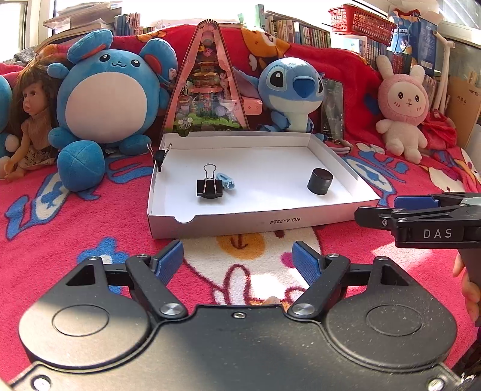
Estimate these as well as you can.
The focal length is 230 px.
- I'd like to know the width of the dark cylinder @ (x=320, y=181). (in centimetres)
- I'd say 3.2 cm.
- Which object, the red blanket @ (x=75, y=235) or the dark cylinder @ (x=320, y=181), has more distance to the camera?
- It would be the dark cylinder.
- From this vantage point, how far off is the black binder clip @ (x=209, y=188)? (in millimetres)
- The black binder clip @ (x=209, y=188) sits about 286 mm away.
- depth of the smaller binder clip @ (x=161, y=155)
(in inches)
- 12.3 in.
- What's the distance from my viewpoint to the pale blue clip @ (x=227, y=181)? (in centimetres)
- The depth is 30.4 cm.
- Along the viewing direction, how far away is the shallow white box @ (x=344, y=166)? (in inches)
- That's 14.0 in.
